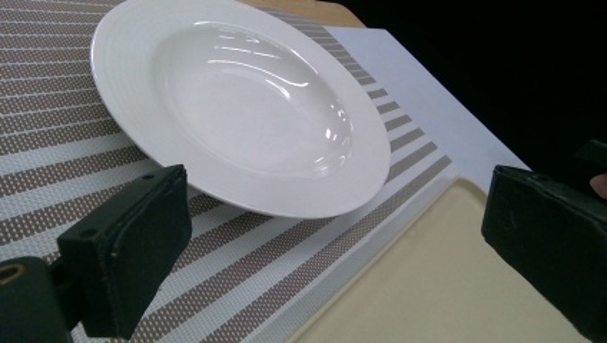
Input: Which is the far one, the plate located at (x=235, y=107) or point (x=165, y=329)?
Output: plate located at (x=235, y=107)
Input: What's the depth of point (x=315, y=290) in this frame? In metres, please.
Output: 0.183
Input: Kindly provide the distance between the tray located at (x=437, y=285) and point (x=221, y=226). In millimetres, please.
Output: 166
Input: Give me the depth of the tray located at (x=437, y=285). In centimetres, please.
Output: 23.2
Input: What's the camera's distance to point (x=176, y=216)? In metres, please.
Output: 0.082
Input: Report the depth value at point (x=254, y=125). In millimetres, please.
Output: 234
